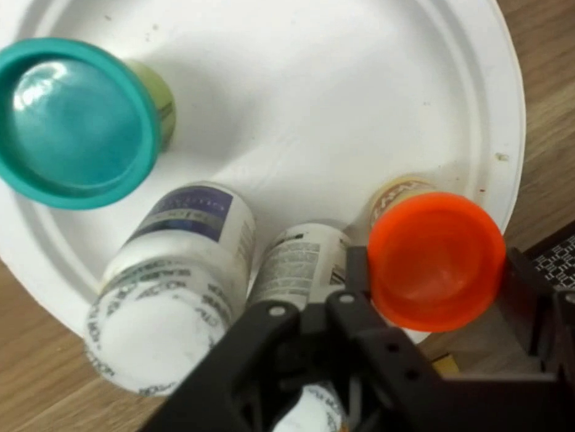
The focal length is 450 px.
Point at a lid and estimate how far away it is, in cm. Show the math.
Position in the image: (436, 262)
Opposite edges: (435, 333), (437, 190)
Apparent size = sqrt((437 - 435)^2 + (333 - 190)^2) = 143 px
Real size ≈ 5.1 cm
Distance from the camera = focal length * real size / apparent size = 450 * 5.1 / 143 = 16.0 cm
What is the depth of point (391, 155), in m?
0.205
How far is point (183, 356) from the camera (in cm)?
13.0
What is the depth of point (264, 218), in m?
0.210
